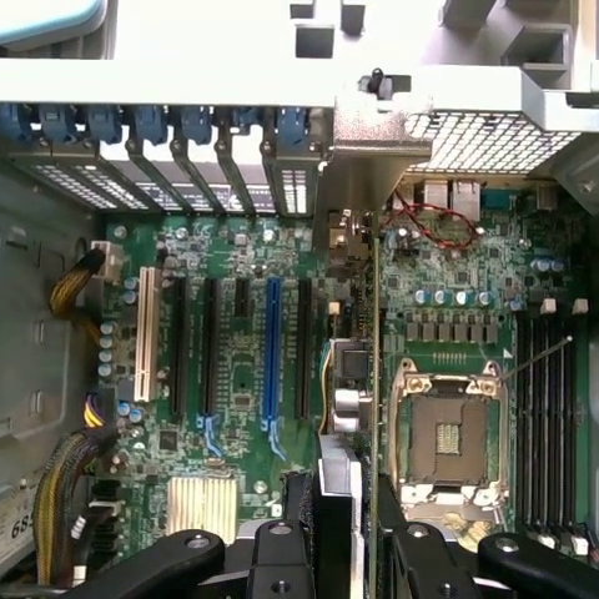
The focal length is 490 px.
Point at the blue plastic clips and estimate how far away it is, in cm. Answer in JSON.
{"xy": [150, 125], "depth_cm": 20.8}
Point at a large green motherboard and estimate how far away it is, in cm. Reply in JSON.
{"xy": [237, 412], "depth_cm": 32.3}
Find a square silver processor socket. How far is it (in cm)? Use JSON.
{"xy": [446, 437], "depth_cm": 31.8}
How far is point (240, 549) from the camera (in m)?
0.097
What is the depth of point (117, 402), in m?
0.322
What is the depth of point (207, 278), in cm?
32.3
